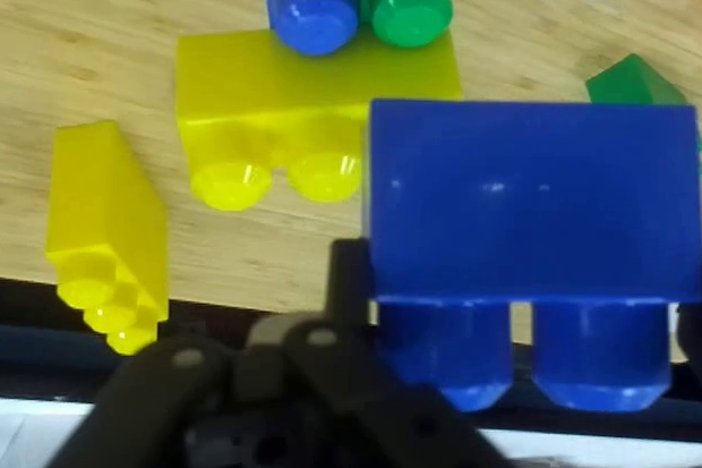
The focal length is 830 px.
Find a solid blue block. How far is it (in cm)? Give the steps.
Position in the image: (600, 343)
Opposite edges: (533, 357), (668, 357)
Size in pixels = 668 − 533 = 135 px
True size ≈ 2.5 cm
Depth = focal length × true size ÷ size in pixels = 830 × 2.5 ÷ 135 = 15.4 cm
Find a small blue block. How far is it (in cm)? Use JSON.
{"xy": [530, 207], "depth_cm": 15.1}
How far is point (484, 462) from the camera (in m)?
0.089
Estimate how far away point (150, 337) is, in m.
0.448
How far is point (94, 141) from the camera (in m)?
0.430
